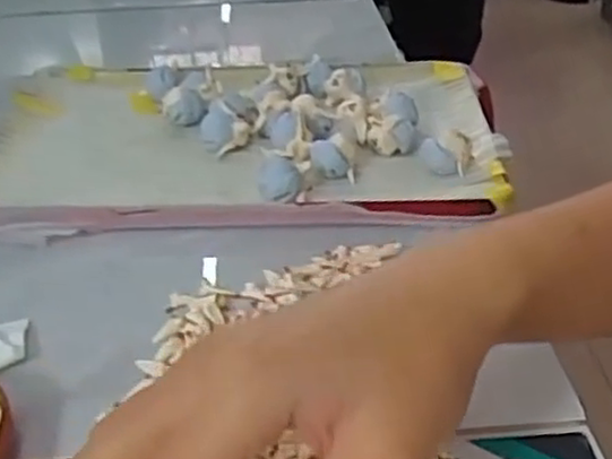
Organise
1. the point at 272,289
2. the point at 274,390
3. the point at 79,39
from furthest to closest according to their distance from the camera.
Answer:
the point at 79,39 > the point at 272,289 > the point at 274,390

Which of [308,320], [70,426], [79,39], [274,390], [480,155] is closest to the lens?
[274,390]

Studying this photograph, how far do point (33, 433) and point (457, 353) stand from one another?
0.527 feet

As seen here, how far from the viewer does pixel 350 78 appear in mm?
535

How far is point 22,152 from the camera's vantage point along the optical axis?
48.1 cm

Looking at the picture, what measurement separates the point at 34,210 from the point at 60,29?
0.63 metres

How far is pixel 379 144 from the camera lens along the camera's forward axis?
47.1 centimetres

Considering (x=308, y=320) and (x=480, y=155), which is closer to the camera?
(x=308, y=320)

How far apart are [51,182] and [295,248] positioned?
148mm

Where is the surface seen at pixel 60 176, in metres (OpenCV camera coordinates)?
(-0.140, -0.030, 0.460)

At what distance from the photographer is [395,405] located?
209 millimetres

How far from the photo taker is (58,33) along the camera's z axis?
3.206ft

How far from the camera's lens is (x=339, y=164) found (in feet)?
1.45

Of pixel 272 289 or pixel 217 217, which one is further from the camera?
pixel 217 217

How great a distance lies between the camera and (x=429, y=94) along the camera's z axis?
21.15 inches

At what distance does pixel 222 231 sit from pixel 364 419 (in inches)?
8.62

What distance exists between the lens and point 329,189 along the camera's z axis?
444 mm

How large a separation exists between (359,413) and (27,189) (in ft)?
0.98

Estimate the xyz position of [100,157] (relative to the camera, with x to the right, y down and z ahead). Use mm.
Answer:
(-124, -43, 487)

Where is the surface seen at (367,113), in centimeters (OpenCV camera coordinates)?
(3.6, -6.8, 47.7)

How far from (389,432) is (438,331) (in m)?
0.04

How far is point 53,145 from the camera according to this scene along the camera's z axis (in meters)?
0.49

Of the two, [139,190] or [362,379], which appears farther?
[139,190]
